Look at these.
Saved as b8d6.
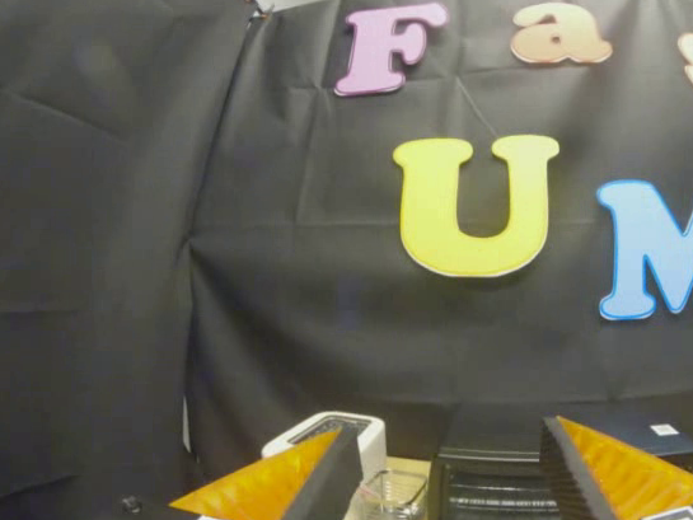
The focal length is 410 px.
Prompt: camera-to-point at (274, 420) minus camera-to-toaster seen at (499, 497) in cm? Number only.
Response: 39.7

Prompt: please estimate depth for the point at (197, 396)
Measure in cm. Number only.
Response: 93.8

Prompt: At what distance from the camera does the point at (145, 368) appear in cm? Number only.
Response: 76.9

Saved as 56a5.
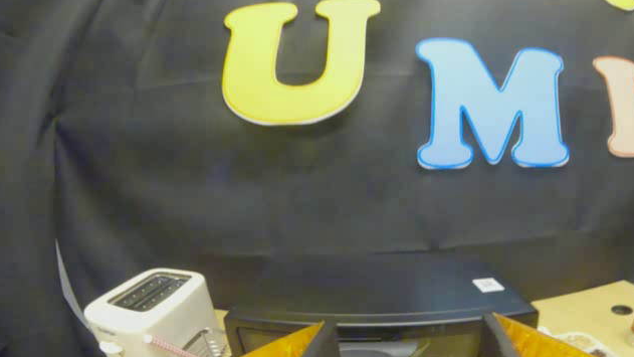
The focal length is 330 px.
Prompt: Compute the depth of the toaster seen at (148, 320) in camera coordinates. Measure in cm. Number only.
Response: 33.8

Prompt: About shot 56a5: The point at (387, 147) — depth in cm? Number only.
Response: 62.1

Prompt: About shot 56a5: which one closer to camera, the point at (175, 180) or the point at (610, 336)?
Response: point at (610, 336)

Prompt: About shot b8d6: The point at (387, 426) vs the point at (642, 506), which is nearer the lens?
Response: point at (642, 506)

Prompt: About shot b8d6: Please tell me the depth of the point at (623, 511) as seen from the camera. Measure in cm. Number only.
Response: 6.3

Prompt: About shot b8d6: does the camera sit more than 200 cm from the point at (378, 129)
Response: nope

